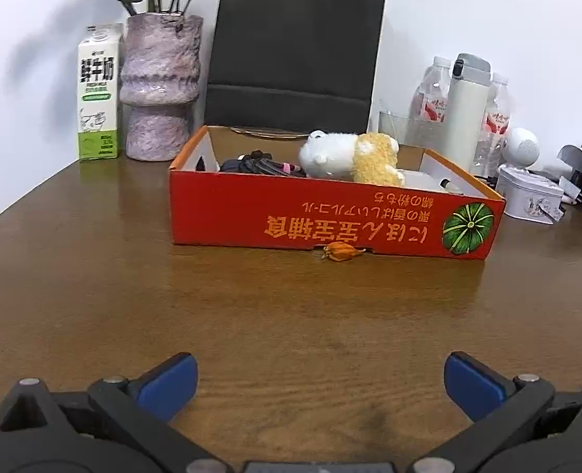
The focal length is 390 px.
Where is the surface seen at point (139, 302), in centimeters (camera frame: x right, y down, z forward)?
(-10.9, 4.6, 25.9)

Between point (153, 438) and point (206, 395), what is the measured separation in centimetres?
13.6

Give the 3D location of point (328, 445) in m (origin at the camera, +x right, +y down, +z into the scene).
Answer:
(0.017, 0.102, 0.170)

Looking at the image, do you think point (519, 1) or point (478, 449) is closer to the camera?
point (478, 449)

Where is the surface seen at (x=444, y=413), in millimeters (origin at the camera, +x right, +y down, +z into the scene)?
(86, 100, 190)

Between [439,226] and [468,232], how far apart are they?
0.111 ft

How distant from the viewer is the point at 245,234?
1.099 ft

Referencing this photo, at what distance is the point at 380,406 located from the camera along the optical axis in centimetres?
19.5

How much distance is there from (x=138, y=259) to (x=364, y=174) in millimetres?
253

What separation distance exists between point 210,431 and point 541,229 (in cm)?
52.5

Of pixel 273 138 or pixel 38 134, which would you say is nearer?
pixel 273 138

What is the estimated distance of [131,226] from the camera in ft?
1.206

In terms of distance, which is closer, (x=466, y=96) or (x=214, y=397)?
(x=214, y=397)

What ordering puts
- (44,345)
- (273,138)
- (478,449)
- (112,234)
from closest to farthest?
(478,449)
(44,345)
(112,234)
(273,138)

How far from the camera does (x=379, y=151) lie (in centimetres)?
42.6

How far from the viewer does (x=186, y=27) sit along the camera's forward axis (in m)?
0.500

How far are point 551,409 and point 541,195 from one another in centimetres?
53.9

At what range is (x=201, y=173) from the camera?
305 mm

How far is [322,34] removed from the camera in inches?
20.04

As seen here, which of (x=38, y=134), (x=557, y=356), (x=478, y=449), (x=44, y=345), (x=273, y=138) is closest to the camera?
(x=478, y=449)

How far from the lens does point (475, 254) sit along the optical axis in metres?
0.364

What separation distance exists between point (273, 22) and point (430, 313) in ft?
1.486

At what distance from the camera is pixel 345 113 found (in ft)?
1.816
